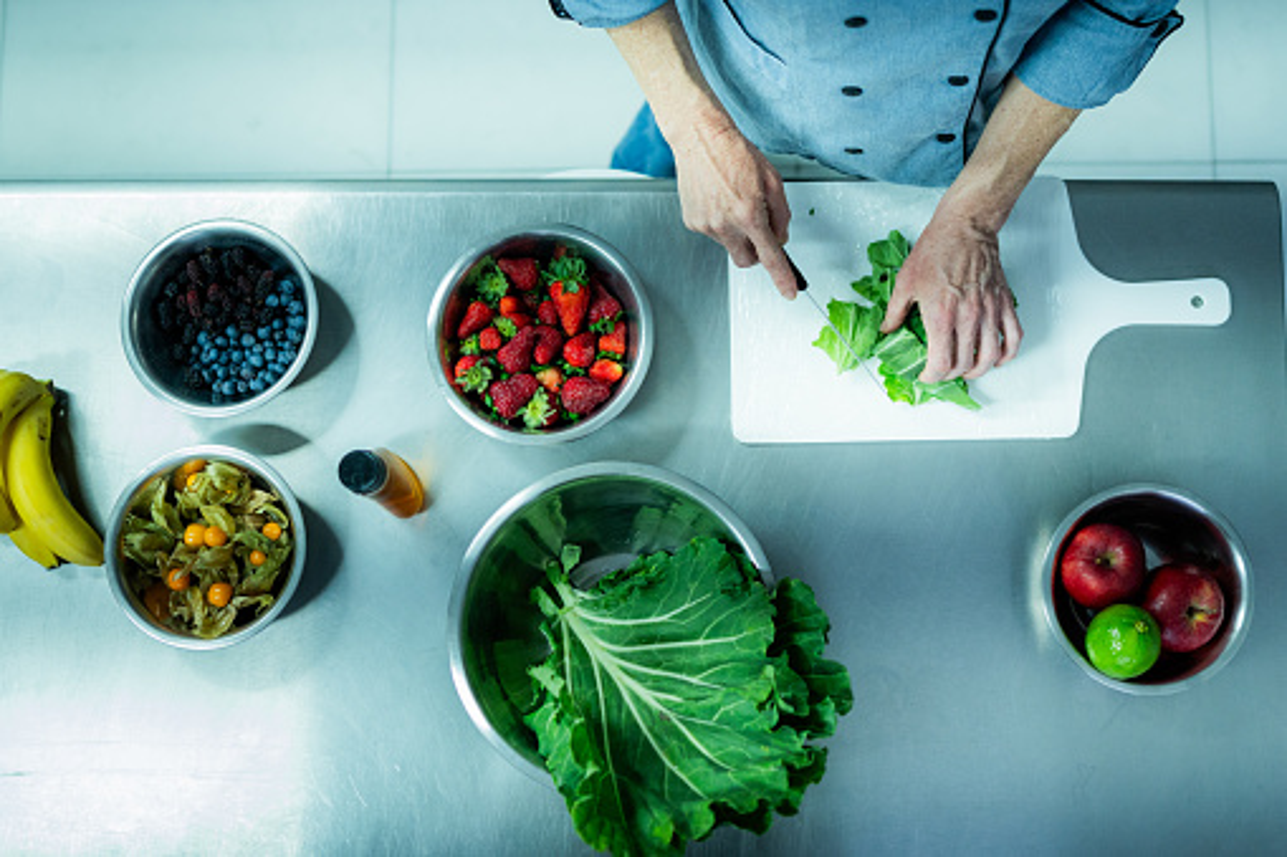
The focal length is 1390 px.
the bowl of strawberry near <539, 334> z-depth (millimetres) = 1184
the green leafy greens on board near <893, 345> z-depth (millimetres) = 1194
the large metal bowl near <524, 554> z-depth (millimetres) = 1169
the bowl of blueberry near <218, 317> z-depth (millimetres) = 1177
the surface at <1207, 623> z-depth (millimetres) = 1158
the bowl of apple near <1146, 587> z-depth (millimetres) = 1181
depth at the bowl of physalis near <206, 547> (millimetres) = 1142
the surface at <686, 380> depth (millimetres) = 1234
